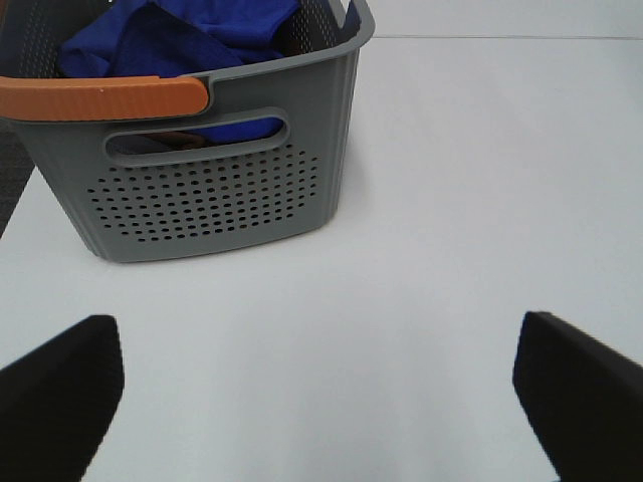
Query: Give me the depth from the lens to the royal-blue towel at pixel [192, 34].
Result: approx. 44.4 centimetres
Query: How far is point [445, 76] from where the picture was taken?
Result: approx. 63.3 centimetres
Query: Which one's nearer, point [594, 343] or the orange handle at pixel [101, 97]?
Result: point [594, 343]
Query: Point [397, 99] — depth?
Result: approx. 59.9 centimetres
